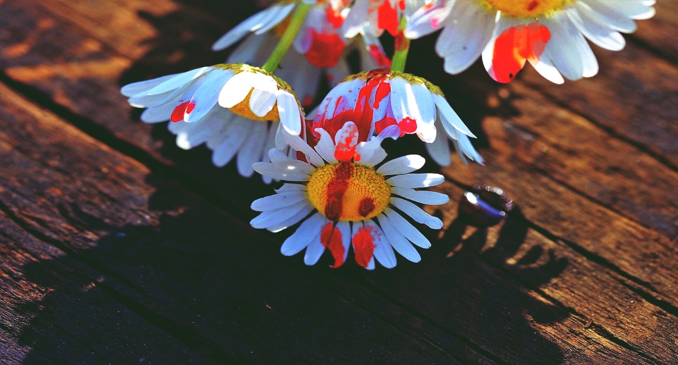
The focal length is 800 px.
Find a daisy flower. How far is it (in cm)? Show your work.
Pixel: (348, 200)
Endpoints: (255, 200), (444, 203)
Size in pixels = √((444 − 255)² + (203 − 200)²) = 189 px
Actual size ≈ 3.9 cm
Distance from the camera = focal length × actual size ÷ size in pixels = 800 × 3.9 ÷ 189 = 16.5 cm
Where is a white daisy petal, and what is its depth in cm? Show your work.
Pixel: (285, 170)
Endpoints: (252, 167), (312, 171)
Size in pixels = √((312 − 252)² + (171 − 167)²) = 60 px
Actual size ≈ 1.2 cm
Distance from the camera = focal length × actual size ÷ size in pixels = 800 × 1.2 ÷ 60 = 16.0 cm
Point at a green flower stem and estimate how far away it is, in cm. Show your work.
Pixel: (400, 49)
Endpoints: (398, 71), (404, 17)
Size in pixels = √((404 − 398)² + (71 − 17)²) = 54 px
Actual size ≈ 1.2 cm
Distance from the camera = focal length × actual size ÷ size in pixels = 800 × 1.2 ÷ 54 = 17.8 cm
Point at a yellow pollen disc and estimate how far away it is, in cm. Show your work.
Pixel: (348, 192)
Endpoints: (307, 187), (390, 196)
Size in pixels = √((390 − 307)² + (196 − 187)²) = 83 px
Actual size ≈ 1.7 cm
Distance from the camera = focal length × actual size ÷ size in pixels = 800 × 1.7 ÷ 83 = 16.4 cm
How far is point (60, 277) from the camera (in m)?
0.170
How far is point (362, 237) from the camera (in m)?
0.167
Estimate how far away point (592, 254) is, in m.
0.180
